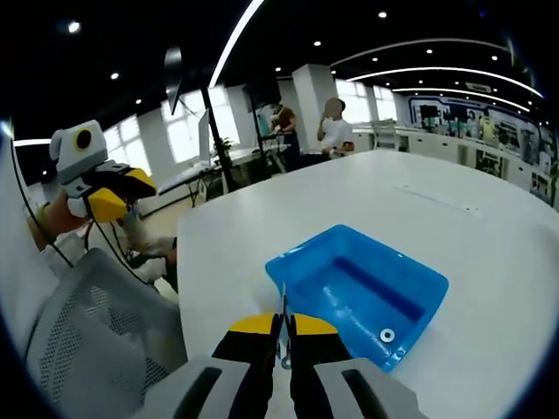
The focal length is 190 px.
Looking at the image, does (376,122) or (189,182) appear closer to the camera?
(189,182)

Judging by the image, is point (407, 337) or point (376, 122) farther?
point (376, 122)

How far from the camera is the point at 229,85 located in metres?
3.813

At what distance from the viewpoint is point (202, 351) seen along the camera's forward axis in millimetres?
156

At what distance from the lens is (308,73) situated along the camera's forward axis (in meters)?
3.255

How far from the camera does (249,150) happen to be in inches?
104.64

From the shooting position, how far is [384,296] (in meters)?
0.175

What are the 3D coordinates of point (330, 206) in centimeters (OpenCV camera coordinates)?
(12.0, -0.7, 42.6)

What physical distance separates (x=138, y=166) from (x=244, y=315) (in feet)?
15.705

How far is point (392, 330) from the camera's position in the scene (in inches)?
5.25

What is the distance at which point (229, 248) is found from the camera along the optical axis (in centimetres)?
35.3

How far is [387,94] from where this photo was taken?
5.100 m

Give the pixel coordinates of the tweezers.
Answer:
(284, 320)

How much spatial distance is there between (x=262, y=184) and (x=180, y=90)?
0.554 m

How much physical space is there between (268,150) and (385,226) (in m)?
1.976

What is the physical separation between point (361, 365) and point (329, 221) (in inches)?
12.98

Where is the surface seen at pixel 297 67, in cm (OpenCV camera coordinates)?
(40.7, -348.7, 359.5)

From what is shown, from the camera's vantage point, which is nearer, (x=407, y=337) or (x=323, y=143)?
(x=407, y=337)
